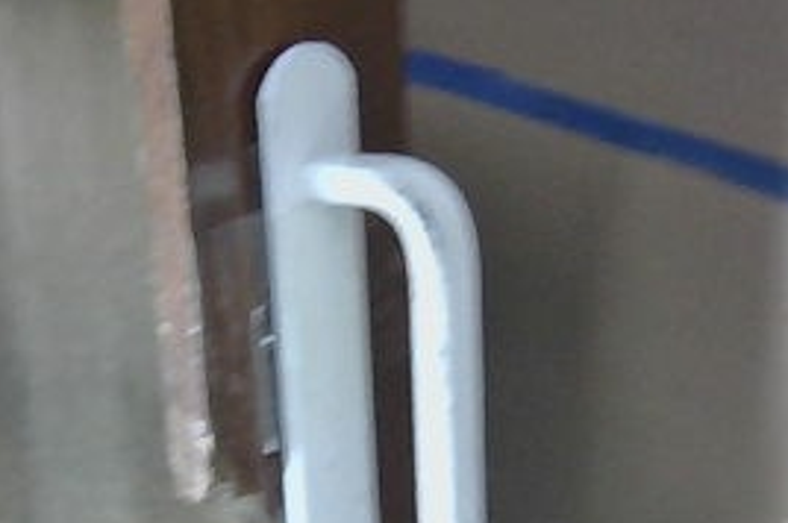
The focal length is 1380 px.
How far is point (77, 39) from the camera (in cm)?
32.7
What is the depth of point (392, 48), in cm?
27.2
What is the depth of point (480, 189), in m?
0.420
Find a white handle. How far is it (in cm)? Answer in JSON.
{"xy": [316, 174], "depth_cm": 25.1}
